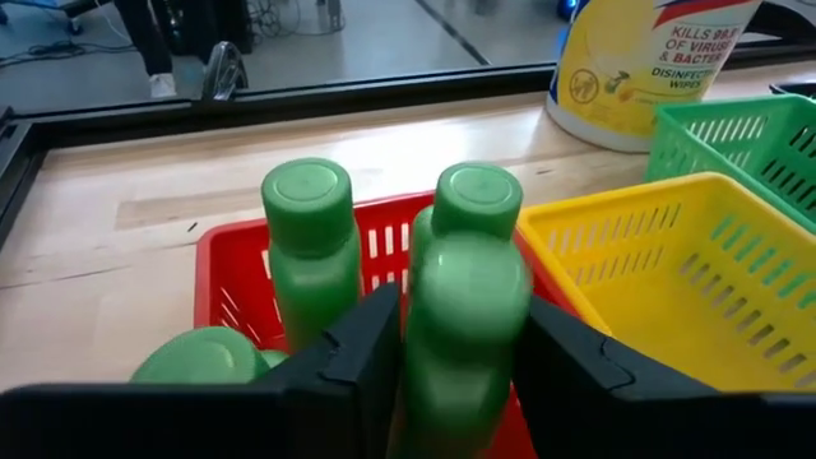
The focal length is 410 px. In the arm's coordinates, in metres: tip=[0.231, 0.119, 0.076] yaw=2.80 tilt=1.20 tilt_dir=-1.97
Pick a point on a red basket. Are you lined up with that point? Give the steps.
Red basket: at (230, 276)
Going straight down, the gripper lands at: (449, 305)
Error right in the image ≈ -0.073 m
Error up in the image ≈ 0.035 m
Image right, in the arm's axes = (cos(yaw), sin(yaw)) = (cos(2.80), sin(2.80)) = (-0.942, 0.335)
Image up, in the arm's axes = (-sin(yaw), cos(yaw)) = (-0.335, -0.942)
Move = error right × image right + error up × image up = -0.073 × (-0.942, 0.335) + 0.035 × (-0.335, -0.942) = (0.057, -0.057) m
Target = tip + move = (0.231, 0.119) + (0.057, -0.057) = (0.288, 0.062) m
Length of the move = √(0.057² + (-0.057)²) = 0.081 m
Lined up (within 0.02 m)? 0.081 ≥ 0.02, so no
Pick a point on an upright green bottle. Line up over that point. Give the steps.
Upright green bottle: at (462, 318)
Going straight down, the gripper lands at: (449, 305)
Error right in the image ≈ -0.004 m
Error up in the image ≈ -0.022 m
Image right, in the arm's axes = (cos(yaw), sin(yaw)) = (cos(2.80), sin(2.80)) = (-0.942, 0.335)
Image up, in the arm's axes = (-sin(yaw), cos(yaw)) = (-0.335, -0.942)
Move = error right × image right + error up × image up = -0.004 × (-0.942, 0.335) + (-0.022) × (-0.335, -0.942) = (0.011, 0.019) m
Target = tip + move = (0.231, 0.119) + (0.011, 0.019) = (0.242, 0.138) m
Length of the move = √(0.011² + 0.019²) = 0.022 m
Lined up to begin with (within 0.02 m)? 0.022 ≥ 0.02, so no
